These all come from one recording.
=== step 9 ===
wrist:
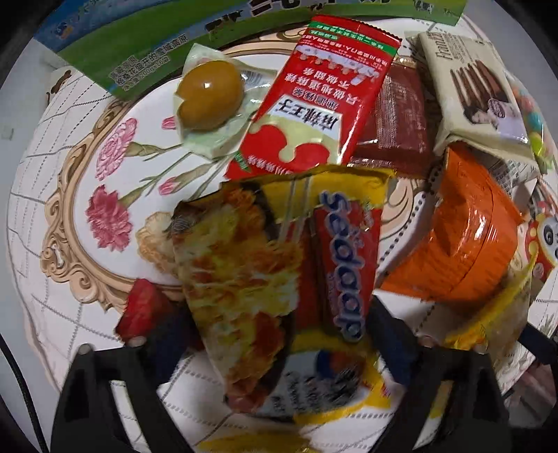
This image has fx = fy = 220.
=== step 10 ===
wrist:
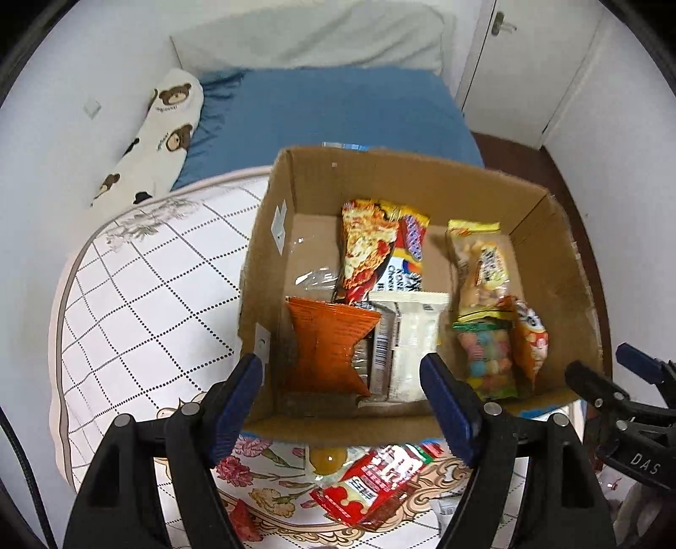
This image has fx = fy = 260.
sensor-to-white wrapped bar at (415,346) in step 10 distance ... 220 millimetres
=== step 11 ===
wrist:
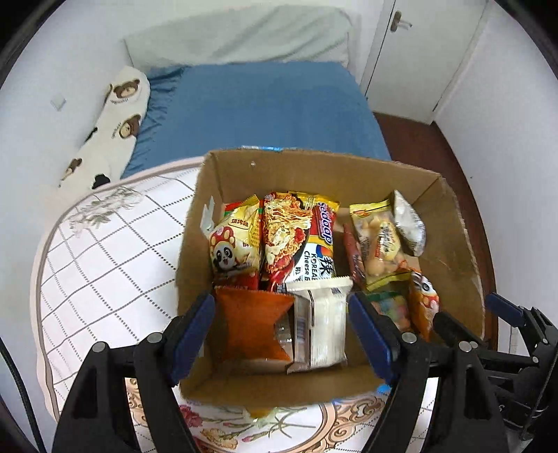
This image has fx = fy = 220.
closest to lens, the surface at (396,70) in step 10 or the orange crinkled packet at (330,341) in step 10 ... The orange crinkled packet at (330,341) in step 10
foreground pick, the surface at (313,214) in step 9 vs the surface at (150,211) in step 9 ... The surface at (313,214) in step 9
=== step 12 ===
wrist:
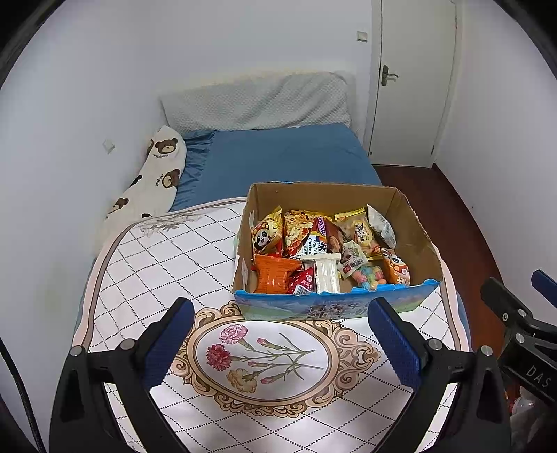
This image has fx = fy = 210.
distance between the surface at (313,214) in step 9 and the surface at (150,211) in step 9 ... 98 millimetres
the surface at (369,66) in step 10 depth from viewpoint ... 1023 millimetres
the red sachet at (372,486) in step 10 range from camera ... 210 millimetres
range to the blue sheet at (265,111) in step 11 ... 850 millimetres
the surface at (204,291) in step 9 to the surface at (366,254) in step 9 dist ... 66 millimetres
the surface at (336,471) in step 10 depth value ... 216 millimetres
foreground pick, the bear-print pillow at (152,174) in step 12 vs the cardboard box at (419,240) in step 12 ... The cardboard box
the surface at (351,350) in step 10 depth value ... 213 millimetres
